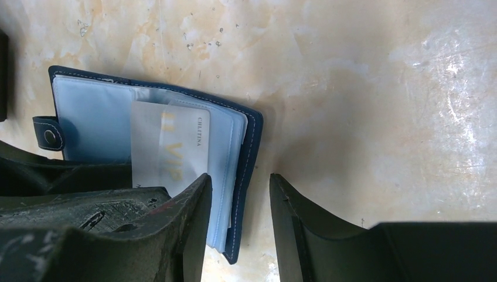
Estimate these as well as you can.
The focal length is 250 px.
Operator: Suppose the wallet at 87,131 and a cup placed at the exact middle of the image trade positions. Which way does the cup travel, left or right? Format: JSON
Robot: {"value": "left"}
Operator: To centre the card holder at 152,91 in the next shot, should the wrist yaw right or left? Format: JSON
Robot: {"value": "left"}
Operator: If the wallet at 87,131 switched sides relative to the gripper, would it end up on the camera's left? Format: JSON
Robot: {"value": "no"}
